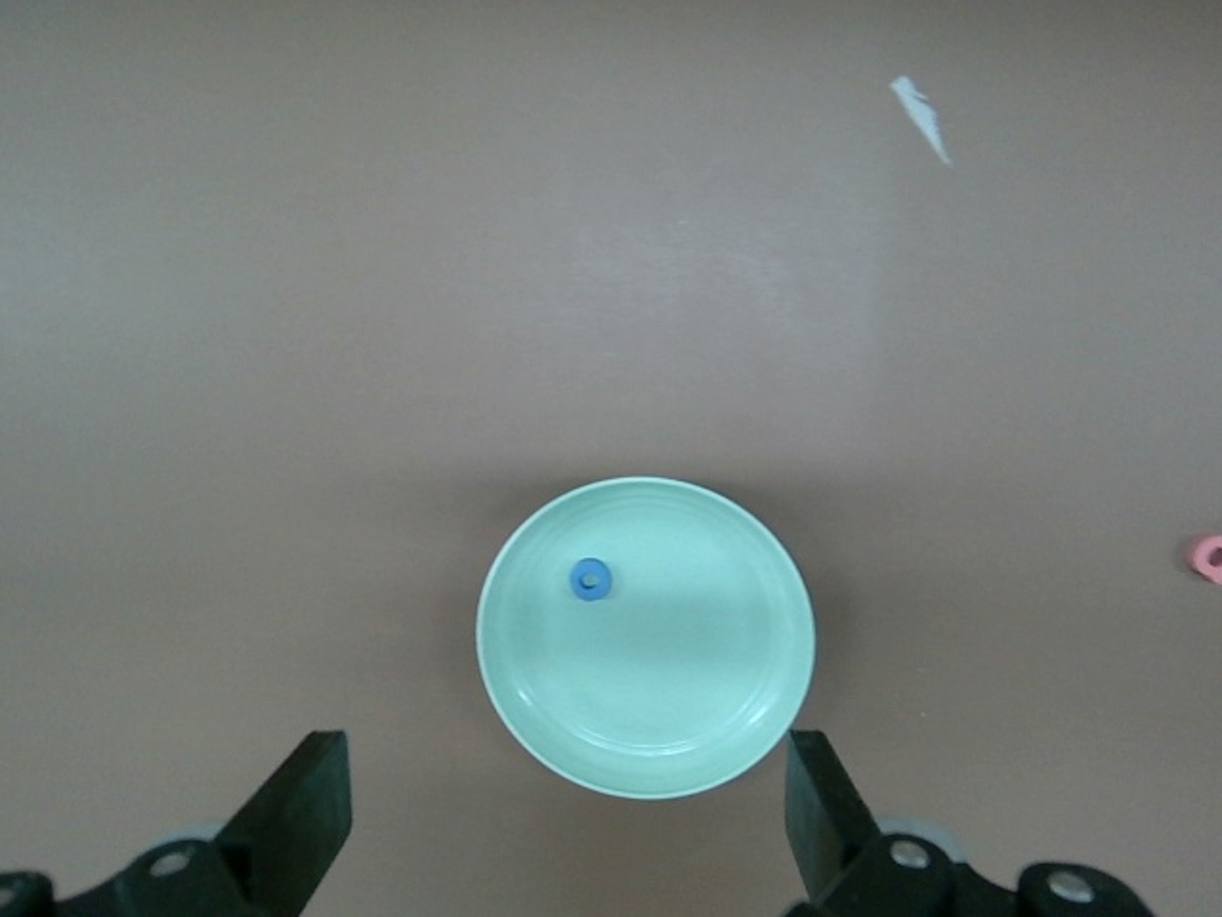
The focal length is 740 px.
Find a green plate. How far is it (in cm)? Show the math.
Location: (652, 688)
Endpoints: (478, 638), (814, 638)
Size in the image = 814 - 478 = 336 px
Actual size ≈ 19.7 cm
Distance from the camera = focal length · actual size / size in the image = 740 · 19.7 / 336 = 43.4 cm
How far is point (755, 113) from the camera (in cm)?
41.4
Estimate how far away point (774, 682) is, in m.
0.44
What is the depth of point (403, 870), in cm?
49.6
